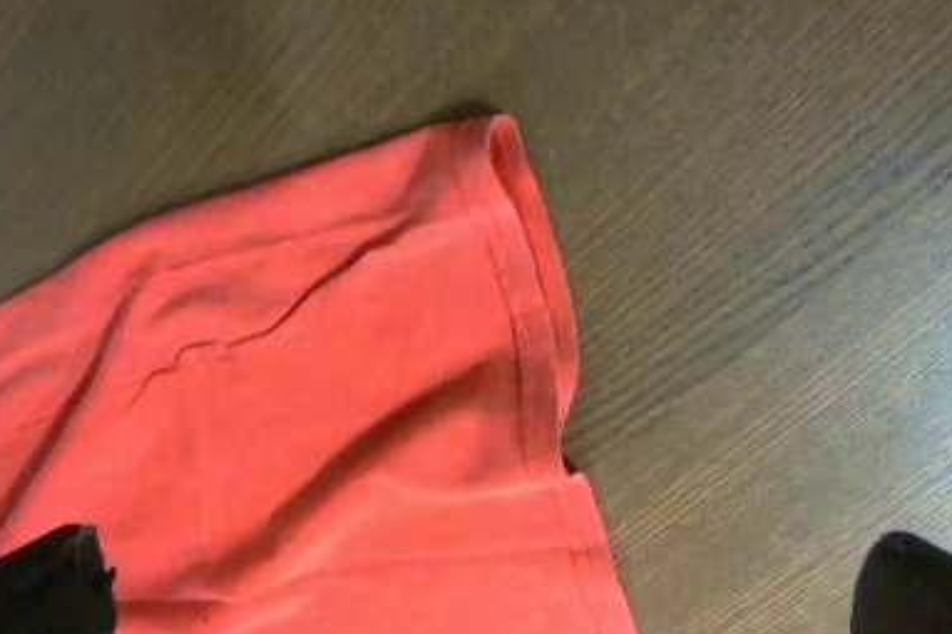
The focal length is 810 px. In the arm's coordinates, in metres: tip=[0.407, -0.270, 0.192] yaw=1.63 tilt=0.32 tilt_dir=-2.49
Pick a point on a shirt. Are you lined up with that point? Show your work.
Shirt: pixel (503, 157)
Going straight down, the gripper lands at: (587, 286)
Error right in the image ≈ -0.030 m
Error up in the image ≈ 0.045 m
Image right, in the arm's axes = (cos(yaw), sin(yaw)) = (cos(1.63), sin(1.63)) = (-0.059, 0.998)
Image up, in the arm's axes = (-sin(yaw), cos(yaw)) = (-0.998, -0.059)
Move = error right × image right + error up × image up = -0.030 × (-0.059, 0.998) + 0.045 × (-0.998, -0.059) = (-0.043, -0.033) m
Target = tip + move = (0.407, -0.270) + (-0.043, -0.033) = (0.364, -0.303) m
Distance to move = √((-0.043)² + (-0.033)²) = 0.054 m
Lined up (within 0.02 m)? 0.054 ≥ 0.02, so no
